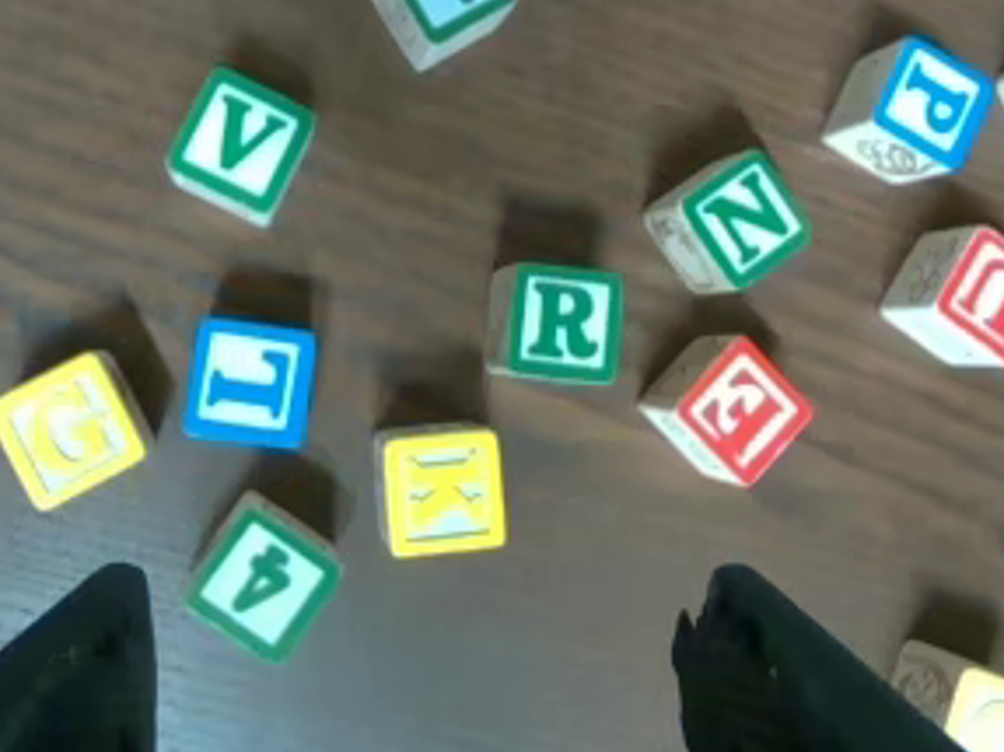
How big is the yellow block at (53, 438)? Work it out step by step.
True size: about 3.0 cm
Endpoints: (13, 460), (123, 400)
Size in pixels = sqrt((123 - 13)^2 + (460 - 400)^2) = 125 px
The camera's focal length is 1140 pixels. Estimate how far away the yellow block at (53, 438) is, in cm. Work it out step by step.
Distance from the camera = focal length * true size / size in pixels = 1140 * 3.0 / 125 = 27.4 cm
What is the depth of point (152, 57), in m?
0.32
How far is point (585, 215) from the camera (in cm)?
33.7
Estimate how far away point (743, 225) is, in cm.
31.1
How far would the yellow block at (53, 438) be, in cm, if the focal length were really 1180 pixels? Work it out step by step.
Distance from the camera = focal length * true size / size in pixels = 1180 * 3.0 / 125 = 28.3 cm
